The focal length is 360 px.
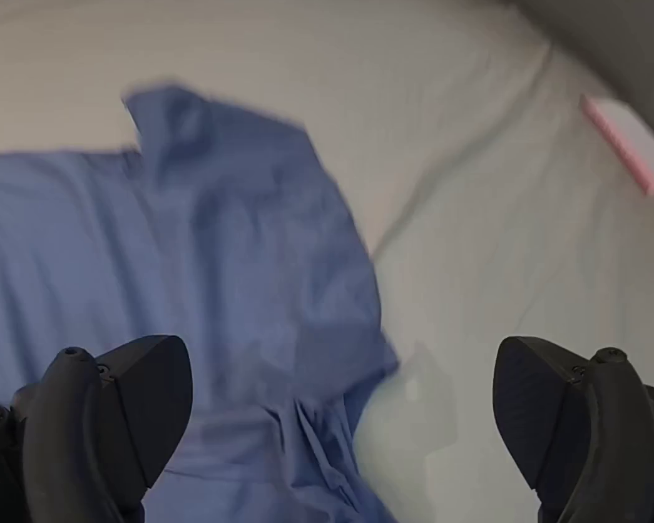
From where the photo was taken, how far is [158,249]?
0.883 ft

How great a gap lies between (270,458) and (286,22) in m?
0.60

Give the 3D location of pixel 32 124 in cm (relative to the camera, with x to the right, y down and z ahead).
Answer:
(-38.5, -14.9, 33.1)

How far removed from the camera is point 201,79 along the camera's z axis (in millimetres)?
393

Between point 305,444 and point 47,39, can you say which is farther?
point 47,39

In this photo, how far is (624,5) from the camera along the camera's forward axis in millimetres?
381

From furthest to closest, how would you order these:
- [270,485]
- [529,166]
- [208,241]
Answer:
[529,166] → [208,241] → [270,485]

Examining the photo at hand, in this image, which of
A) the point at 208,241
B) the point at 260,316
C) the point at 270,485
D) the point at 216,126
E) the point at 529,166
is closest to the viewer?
the point at 270,485

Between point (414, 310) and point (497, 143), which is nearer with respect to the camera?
point (414, 310)

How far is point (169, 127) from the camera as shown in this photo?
0.29m

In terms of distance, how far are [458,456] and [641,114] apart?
653 millimetres

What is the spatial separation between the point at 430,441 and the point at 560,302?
166 millimetres

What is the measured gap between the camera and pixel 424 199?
31.8 centimetres

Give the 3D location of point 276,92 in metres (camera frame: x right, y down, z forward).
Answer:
(-0.062, -0.200, 0.388)

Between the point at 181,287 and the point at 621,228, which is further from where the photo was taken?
the point at 621,228

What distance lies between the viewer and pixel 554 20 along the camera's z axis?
585mm

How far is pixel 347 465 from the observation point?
0.671 feet

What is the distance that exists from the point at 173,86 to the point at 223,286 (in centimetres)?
20.8

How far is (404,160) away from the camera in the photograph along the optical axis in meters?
0.34

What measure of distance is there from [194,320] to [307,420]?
0.10 meters

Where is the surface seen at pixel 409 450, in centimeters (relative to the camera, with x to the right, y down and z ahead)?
(5.1, 12.6, 21.2)

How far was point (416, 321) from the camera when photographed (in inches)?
10.18

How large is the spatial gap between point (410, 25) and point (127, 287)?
61.6 centimetres
